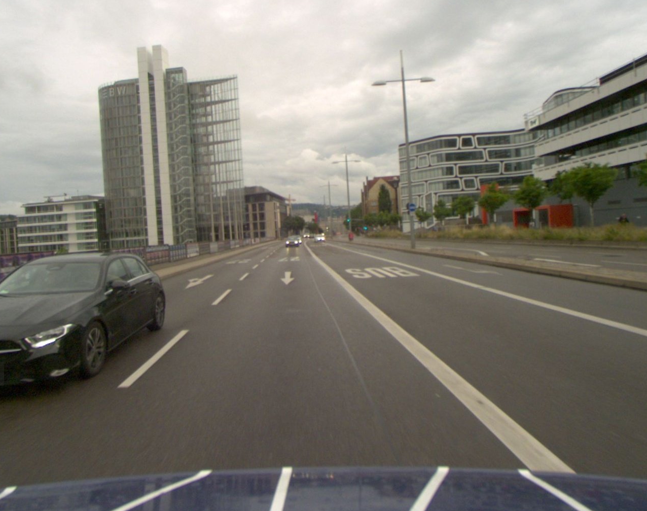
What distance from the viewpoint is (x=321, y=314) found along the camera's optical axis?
8.74m

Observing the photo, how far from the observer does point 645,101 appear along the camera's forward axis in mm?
52394

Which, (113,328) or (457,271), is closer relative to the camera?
(113,328)

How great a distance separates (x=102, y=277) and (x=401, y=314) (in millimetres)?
5045

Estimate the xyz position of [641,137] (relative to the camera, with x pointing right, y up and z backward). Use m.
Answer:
(35.45, 13.35, -54.63)

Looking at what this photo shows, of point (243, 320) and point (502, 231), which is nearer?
point (243, 320)

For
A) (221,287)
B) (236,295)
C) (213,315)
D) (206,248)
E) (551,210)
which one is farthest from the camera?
(551,210)

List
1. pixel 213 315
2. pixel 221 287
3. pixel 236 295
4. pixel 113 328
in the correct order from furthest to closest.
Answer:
pixel 221 287
pixel 236 295
pixel 213 315
pixel 113 328

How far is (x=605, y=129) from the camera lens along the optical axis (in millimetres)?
59023

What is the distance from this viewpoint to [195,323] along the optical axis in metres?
9.05

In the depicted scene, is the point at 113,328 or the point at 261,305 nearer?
the point at 113,328

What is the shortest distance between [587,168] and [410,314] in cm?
3257

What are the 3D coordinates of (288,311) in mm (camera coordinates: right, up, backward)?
(-725, -1082, -9007)

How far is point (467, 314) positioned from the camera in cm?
843

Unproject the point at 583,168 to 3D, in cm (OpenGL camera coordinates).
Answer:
(1901, 650, -3564)

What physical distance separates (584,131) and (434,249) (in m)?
48.4

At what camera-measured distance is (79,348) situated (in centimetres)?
485

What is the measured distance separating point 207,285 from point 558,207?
65.2 metres

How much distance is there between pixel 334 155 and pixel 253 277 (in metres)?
55.2

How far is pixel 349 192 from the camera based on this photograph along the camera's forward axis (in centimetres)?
7125

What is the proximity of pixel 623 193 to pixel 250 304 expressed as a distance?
6314 centimetres

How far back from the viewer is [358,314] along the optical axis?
861 centimetres

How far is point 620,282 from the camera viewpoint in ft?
38.2
